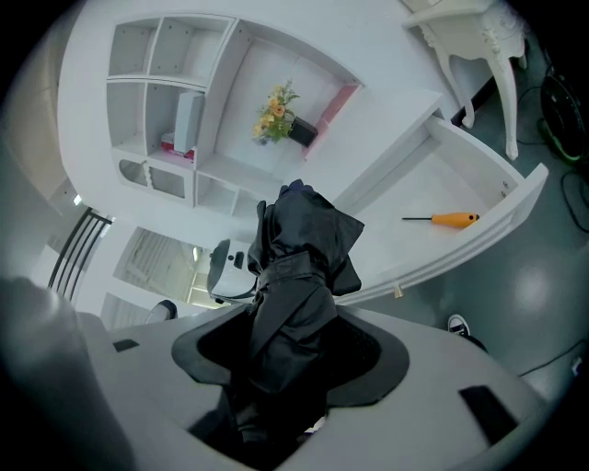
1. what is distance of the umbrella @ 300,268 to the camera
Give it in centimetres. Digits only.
9.5
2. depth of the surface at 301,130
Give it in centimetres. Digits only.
54.0
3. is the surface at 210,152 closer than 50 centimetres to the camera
no
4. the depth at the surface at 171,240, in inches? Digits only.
104.2
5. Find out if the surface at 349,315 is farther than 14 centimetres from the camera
no
